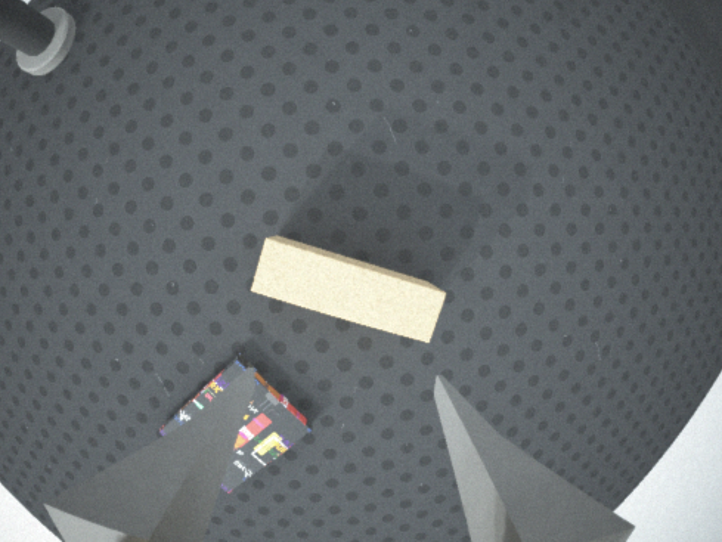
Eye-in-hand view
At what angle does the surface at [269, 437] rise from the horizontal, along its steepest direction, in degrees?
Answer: 0
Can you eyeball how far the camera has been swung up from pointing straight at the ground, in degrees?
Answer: 8
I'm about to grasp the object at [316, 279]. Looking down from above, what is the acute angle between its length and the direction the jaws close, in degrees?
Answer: 15
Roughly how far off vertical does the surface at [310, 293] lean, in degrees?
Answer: 90
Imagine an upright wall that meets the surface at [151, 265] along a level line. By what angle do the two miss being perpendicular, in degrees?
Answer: 0
